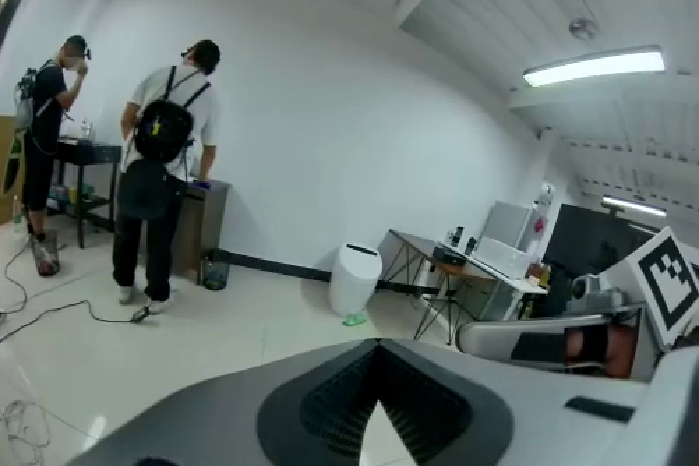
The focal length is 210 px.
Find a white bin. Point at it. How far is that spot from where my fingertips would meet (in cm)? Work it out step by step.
Where the fingertips would meet: at (388, 331), depth ≈ 11.0 cm
White bin: at (356, 281), depth ≈ 154.6 cm
Forward = object depth - fingertip depth = 154.6 - 11.0 = 143.6 cm
Right of the fingertips ≈ -13.5 cm
Down from the fingertips ≈ 29.3 cm
Distance = √(forward² + right² + down²) = √(143.6² + (-13.5)² + 29.3²) = 147.2 cm
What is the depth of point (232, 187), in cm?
161.4
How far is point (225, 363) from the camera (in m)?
0.890
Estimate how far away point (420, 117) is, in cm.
194.8
